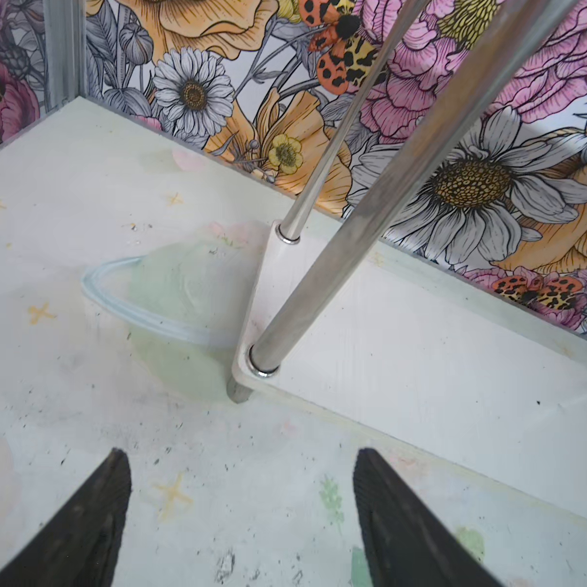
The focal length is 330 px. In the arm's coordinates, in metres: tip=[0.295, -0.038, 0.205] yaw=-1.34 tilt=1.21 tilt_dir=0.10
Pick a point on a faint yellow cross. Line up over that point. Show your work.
Faint yellow cross: pixel (36, 312)
Where the gripper would land: (148, 544)
Gap right in the image: about -0.127 m
Gap up in the image: about 0.154 m
Image right, in the arm's axes = (cos(yaw), sin(yaw)) = (cos(-1.34), sin(-1.34)) = (0.229, -0.973)
Image up, in the arm's axes = (-sin(yaw), cos(yaw)) = (0.973, 0.229)
Move = gap right * image right + gap up * image up = -0.127 * (0.229, -0.973) + 0.154 * (0.973, 0.229) = (0.121, 0.159) m
New position = tip + move = (0.295, -0.038) + (0.121, 0.159) = (0.416, 0.121) m
Distance to move = sqrt(0.121^2 + 0.159^2) = 0.200 m
Lined up to begin with (within 0.02 m)? 0.200 >= 0.02, so no
